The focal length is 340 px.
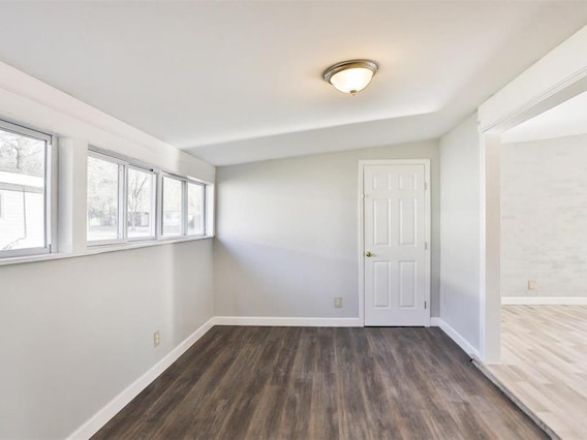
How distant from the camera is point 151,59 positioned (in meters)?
1.65

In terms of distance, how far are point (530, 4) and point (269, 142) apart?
7.94ft

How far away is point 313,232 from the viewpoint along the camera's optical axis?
447cm

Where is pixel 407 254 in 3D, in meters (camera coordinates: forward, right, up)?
(4.41, 1.49, -0.45)

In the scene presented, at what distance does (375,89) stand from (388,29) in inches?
31.5

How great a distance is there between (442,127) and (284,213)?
2.14 metres

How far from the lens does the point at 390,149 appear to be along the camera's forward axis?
14.6 ft

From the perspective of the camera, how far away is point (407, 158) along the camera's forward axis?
14.5 feet

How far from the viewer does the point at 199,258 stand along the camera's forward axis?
403 centimetres

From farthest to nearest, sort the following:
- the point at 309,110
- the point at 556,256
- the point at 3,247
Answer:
1. the point at 556,256
2. the point at 309,110
3. the point at 3,247

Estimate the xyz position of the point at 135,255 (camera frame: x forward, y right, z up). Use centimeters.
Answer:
(267, -126, -28)

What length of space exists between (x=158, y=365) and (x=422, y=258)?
3.30 meters

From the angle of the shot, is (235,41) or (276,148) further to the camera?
(276,148)

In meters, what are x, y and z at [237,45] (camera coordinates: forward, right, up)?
(1.63, -0.27, 0.85)

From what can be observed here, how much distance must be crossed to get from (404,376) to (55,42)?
3.30m

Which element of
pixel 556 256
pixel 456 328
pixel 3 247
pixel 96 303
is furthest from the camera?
pixel 556 256

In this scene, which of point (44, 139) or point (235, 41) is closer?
point (235, 41)

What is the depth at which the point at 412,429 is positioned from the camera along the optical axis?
221 centimetres

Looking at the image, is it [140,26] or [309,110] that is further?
[309,110]

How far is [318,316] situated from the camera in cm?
445

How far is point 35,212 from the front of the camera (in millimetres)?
1873

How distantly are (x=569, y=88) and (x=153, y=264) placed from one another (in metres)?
3.26

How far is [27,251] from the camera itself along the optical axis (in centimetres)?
178
